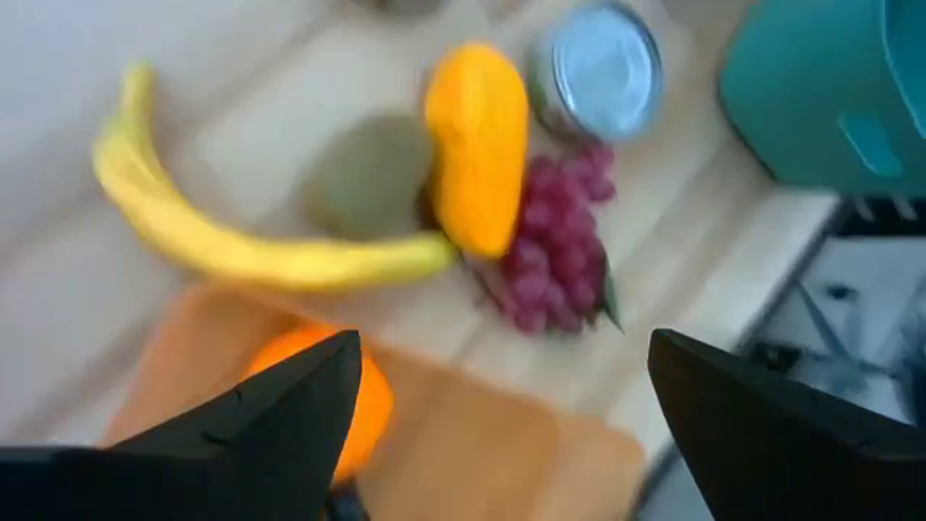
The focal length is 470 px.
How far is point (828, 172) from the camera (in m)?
0.346
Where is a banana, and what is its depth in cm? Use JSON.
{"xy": [240, 238], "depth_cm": 20.7}
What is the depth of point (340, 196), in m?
0.216
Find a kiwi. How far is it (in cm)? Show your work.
Pixel: (369, 174)
Endpoints: (363, 120), (363, 239)
Apparent span = 239 - 120 = 119 px
Physical span ≈ 5.7 cm
Distance from the camera = focal length * physical span / apparent span = 470 * 5.7 / 119 = 22.5 cm
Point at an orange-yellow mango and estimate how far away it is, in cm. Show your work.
Pixel: (476, 146)
Endpoints: (476, 45), (476, 255)
Apparent span = 255 - 45 = 210 px
Physical span ≈ 10.8 cm
Distance from the camera = focal length * physical span / apparent span = 470 * 10.8 / 210 = 24.2 cm
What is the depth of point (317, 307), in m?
0.251
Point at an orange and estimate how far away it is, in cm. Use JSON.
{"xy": [372, 407], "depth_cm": 21.5}
